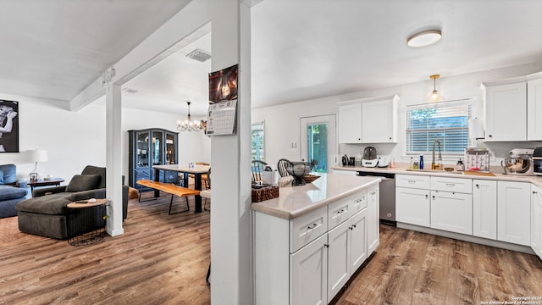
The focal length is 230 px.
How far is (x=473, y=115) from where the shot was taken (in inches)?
139

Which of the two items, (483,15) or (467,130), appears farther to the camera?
(467,130)

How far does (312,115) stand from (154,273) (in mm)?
4250

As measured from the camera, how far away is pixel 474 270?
235cm

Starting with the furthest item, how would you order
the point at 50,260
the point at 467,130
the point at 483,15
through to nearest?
the point at 467,130 → the point at 50,260 → the point at 483,15

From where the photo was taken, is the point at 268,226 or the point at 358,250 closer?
the point at 268,226

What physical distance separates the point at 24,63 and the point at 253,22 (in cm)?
328

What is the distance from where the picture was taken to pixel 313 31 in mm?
2307

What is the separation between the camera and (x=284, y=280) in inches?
54.6

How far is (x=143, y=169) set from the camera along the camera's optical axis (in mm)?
6422

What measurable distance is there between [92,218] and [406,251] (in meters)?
4.29

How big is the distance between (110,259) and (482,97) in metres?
5.34

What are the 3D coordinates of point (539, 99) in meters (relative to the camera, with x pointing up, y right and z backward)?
(0.64, 3.22, -2.80)

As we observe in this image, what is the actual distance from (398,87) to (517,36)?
1806mm

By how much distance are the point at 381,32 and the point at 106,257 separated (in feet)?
12.4

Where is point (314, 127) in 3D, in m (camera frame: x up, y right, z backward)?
(0.58, 1.01, -5.38)

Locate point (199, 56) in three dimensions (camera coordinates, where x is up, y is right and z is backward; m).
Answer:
(1.19, -0.89, -2.88)

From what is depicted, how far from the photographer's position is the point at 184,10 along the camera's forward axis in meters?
1.90

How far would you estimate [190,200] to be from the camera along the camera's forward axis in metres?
5.38

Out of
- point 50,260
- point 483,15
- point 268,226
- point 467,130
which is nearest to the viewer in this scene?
point 268,226

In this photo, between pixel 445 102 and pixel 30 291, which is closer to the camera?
pixel 30 291

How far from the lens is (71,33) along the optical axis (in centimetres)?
231

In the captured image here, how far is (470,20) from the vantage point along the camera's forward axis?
82.3 inches
